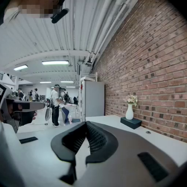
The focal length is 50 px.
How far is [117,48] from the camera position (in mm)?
987

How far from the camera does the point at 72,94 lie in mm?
3690

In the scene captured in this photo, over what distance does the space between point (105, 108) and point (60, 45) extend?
272.6 cm

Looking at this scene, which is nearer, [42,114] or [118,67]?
[118,67]

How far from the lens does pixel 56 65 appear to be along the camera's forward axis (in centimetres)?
267.7

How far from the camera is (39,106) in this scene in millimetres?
140

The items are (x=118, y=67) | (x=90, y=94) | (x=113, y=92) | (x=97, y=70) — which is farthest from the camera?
(x=97, y=70)

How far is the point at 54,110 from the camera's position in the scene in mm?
1606

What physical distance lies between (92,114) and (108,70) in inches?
47.12

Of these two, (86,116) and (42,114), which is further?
(42,114)

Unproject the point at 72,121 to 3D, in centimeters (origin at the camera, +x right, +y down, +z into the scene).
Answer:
(-57.5, 77.8, 137.0)

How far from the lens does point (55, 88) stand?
5.645 feet

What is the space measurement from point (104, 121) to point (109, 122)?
0.09 meters

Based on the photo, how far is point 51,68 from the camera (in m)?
2.84

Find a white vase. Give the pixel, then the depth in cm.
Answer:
[129, 111], 66.7 cm

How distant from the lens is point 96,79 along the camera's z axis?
6.728 ft

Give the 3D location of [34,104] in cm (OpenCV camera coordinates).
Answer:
(-19.2, 3.8, 12.4)

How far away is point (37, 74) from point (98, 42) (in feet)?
15.45
